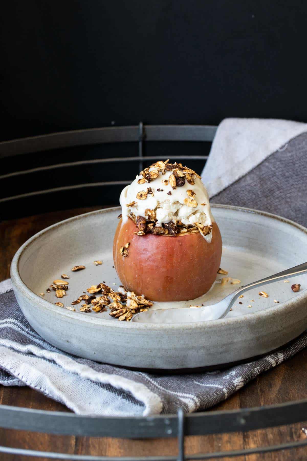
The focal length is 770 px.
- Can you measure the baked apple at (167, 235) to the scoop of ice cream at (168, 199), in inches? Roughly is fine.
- 1 in
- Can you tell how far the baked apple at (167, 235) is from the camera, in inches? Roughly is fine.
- 22 in
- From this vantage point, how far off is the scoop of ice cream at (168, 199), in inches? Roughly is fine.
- 22 in
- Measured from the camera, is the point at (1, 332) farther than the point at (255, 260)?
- No
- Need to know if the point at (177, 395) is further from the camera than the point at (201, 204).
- No
